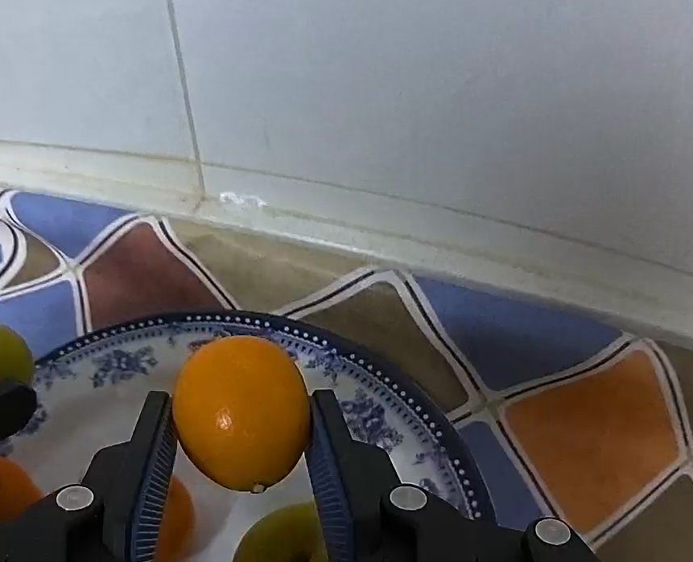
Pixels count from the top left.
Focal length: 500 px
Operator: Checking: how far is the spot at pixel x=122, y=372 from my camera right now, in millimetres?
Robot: 192 millimetres.
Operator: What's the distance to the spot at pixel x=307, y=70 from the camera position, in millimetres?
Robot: 168 millimetres.
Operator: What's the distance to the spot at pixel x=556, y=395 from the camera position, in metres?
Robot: 0.187 metres.
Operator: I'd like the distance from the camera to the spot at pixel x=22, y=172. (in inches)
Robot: 9.2 inches.
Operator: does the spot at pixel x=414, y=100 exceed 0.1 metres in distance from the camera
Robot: Yes.
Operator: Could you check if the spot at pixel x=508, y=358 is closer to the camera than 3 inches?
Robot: No.
